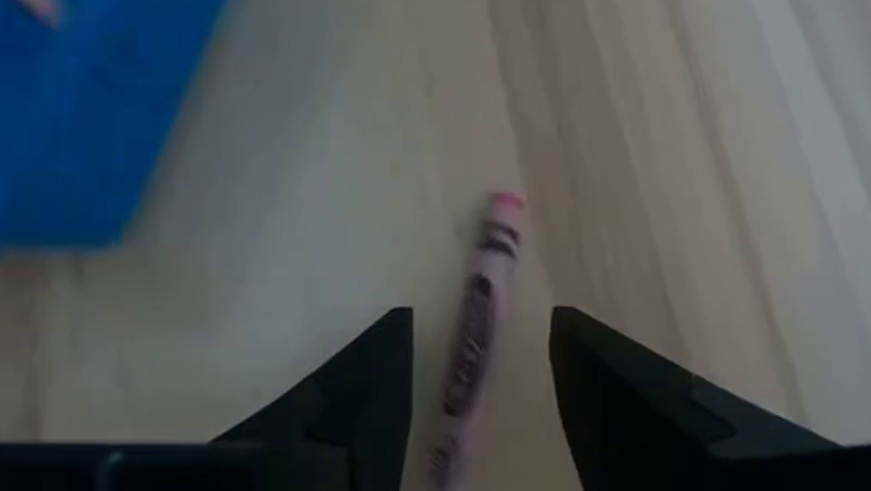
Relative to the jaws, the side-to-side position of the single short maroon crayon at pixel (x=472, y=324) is 2mm left.
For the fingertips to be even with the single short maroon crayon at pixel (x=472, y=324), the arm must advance 12mm.
